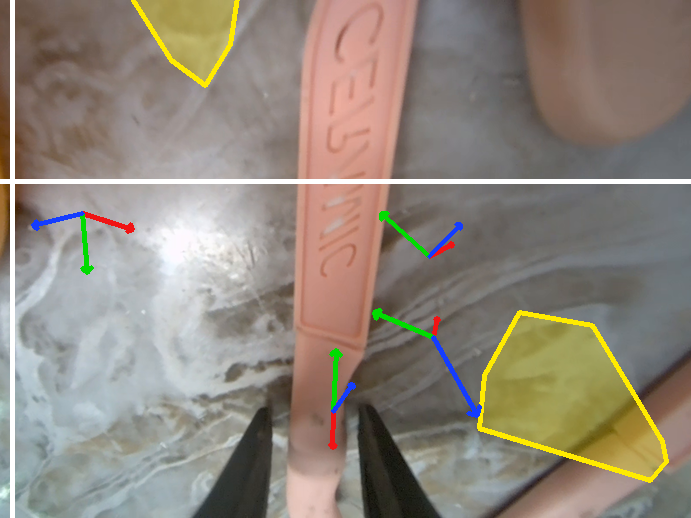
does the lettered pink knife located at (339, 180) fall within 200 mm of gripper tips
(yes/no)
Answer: Yes
